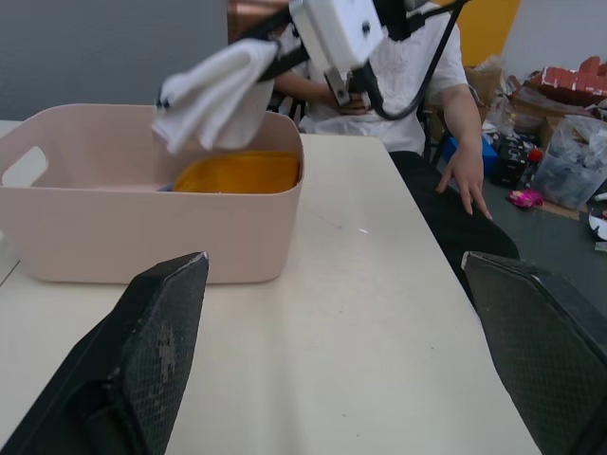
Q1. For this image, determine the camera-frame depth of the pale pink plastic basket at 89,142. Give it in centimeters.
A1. 37.9

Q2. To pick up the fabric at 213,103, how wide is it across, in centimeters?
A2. 7.8

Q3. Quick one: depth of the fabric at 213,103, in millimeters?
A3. 246

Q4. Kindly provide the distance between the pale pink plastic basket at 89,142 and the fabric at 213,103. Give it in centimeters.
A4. 20.9

